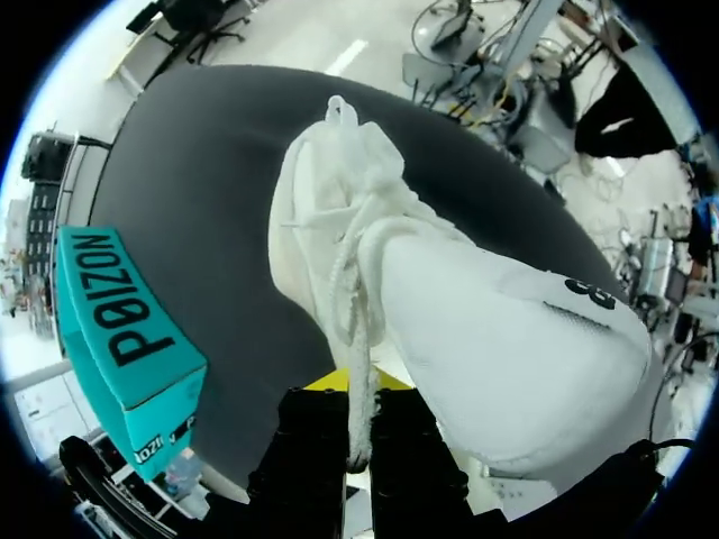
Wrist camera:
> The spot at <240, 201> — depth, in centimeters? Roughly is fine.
24
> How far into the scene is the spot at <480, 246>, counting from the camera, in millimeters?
215
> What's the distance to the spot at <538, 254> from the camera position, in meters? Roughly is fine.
0.21
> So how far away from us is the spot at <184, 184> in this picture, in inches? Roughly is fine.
10
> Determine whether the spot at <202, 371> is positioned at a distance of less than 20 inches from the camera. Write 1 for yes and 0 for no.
1
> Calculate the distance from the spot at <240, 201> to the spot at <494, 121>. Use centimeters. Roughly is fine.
100
